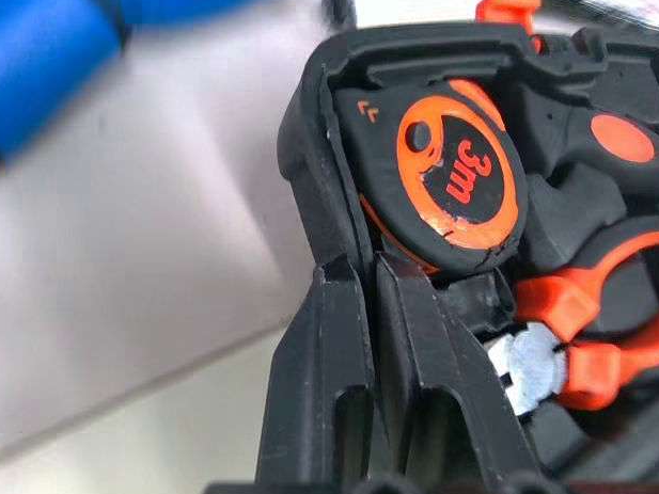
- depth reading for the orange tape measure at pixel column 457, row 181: 4.4 inches
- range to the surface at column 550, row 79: 5.4 inches
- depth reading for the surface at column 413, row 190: 4.1 inches
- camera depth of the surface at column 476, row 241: 4.3 inches
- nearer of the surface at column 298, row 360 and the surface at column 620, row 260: the surface at column 298, row 360
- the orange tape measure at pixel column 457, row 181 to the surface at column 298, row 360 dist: 2.8 inches
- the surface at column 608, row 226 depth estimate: 5.4 inches
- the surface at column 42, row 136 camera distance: 5.6 inches
